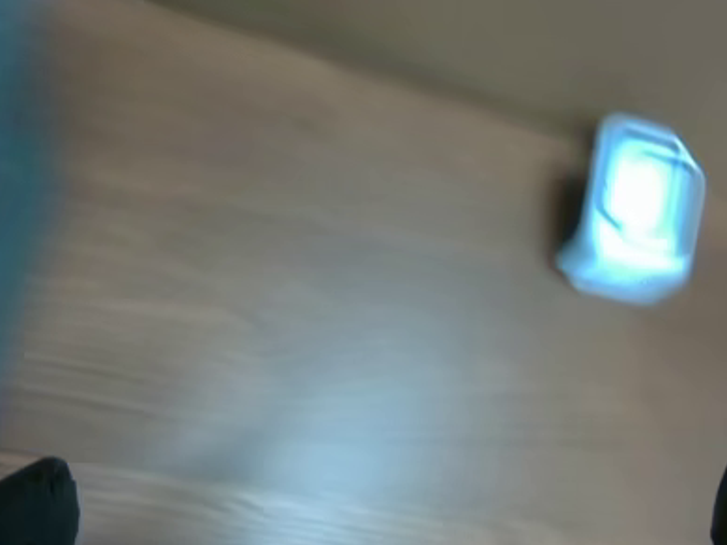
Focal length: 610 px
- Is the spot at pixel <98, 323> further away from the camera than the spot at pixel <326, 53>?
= no
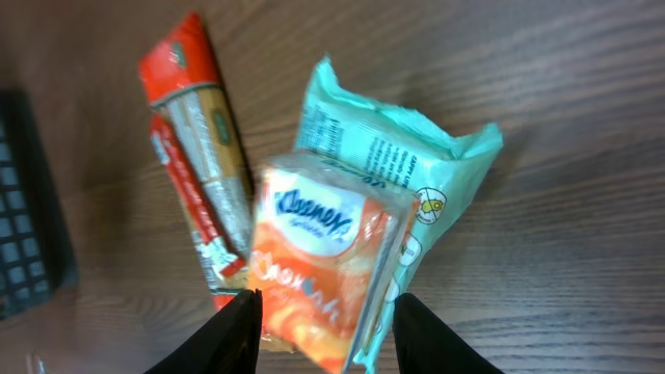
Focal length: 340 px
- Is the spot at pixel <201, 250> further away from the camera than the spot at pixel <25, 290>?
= no
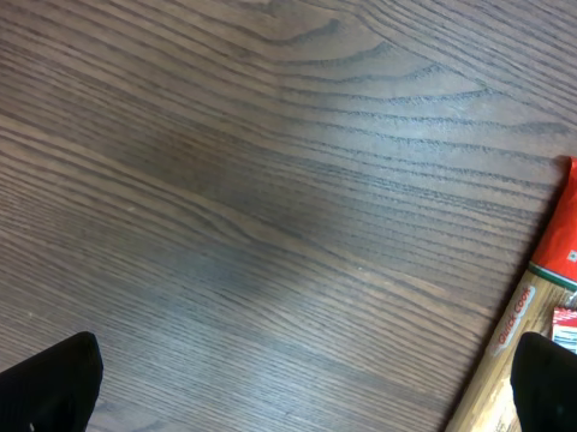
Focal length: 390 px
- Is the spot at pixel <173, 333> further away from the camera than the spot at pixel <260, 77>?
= yes
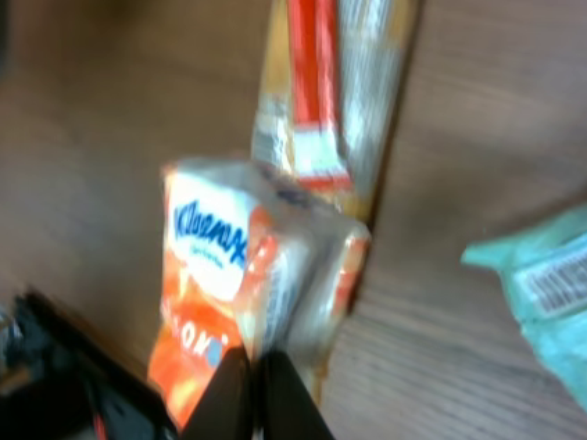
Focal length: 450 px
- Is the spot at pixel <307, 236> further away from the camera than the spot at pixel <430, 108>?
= no
